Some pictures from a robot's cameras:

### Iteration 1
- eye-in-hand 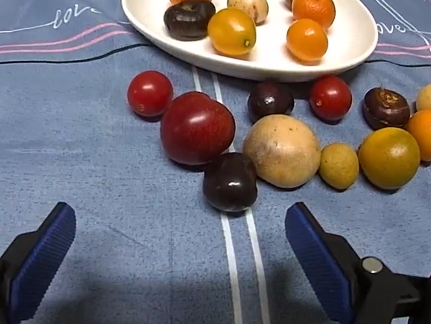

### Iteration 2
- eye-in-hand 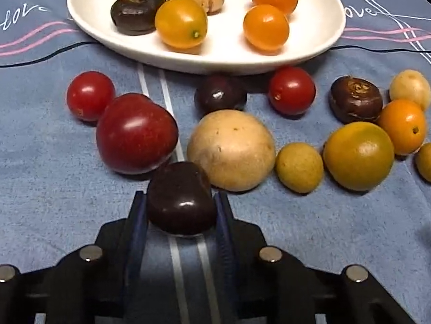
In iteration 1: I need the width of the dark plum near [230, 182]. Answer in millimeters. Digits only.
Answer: 26
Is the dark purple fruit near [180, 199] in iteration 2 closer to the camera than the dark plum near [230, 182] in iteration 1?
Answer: Yep
